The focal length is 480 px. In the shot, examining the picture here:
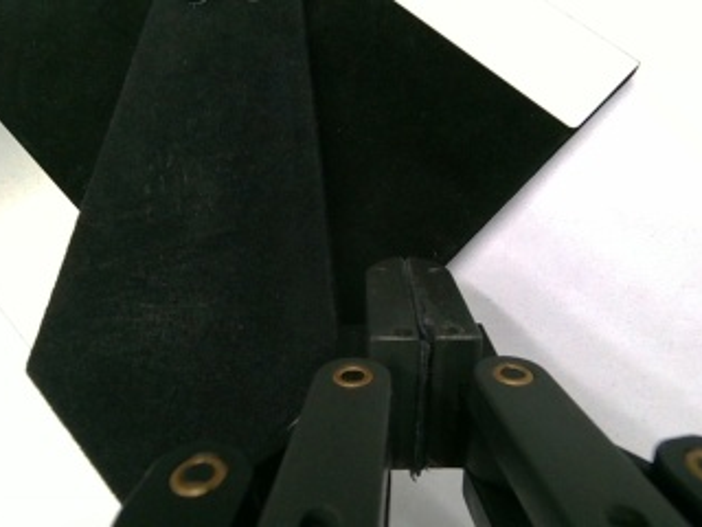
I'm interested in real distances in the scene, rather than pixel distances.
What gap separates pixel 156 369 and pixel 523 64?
0.391 ft

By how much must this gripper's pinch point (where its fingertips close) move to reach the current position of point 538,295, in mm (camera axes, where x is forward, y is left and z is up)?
(3, -34, -1)

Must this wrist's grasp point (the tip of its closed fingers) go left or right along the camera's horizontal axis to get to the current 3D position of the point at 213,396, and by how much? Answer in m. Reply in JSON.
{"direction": "left", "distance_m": 0.036}

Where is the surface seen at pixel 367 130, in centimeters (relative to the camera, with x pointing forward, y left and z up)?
(12.6, -0.4, 3.5)

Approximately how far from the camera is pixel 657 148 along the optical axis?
0.12 meters

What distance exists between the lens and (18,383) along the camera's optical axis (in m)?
0.12

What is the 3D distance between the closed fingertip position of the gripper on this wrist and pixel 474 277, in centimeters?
2.0

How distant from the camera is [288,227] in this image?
3.75 inches

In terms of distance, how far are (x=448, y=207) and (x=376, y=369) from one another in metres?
0.06

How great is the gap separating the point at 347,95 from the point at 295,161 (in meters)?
0.03

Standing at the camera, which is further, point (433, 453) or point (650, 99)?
point (650, 99)

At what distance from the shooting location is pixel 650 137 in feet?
0.41

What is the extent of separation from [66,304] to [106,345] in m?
0.01

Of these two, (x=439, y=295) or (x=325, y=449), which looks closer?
(x=325, y=449)

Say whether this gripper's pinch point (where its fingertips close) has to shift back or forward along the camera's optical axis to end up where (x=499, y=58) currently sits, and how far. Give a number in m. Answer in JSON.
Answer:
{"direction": "forward", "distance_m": 0.019}

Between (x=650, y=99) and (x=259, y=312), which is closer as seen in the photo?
(x=259, y=312)

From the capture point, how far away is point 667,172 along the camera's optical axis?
122mm

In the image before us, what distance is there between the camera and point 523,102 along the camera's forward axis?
0.12 metres

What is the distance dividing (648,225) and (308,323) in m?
0.09

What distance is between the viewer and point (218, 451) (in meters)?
0.06

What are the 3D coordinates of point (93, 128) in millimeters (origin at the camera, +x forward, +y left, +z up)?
(116, 62, 33)

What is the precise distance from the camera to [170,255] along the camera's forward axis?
0.308ft

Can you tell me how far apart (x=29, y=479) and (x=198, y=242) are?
70mm

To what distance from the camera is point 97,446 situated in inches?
3.36

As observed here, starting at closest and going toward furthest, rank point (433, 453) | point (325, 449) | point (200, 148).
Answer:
point (325, 449) < point (433, 453) < point (200, 148)

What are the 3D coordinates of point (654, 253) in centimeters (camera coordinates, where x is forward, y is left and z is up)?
(11.6, -7.6, 0.2)

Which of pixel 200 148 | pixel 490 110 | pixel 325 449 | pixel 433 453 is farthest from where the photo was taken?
pixel 490 110
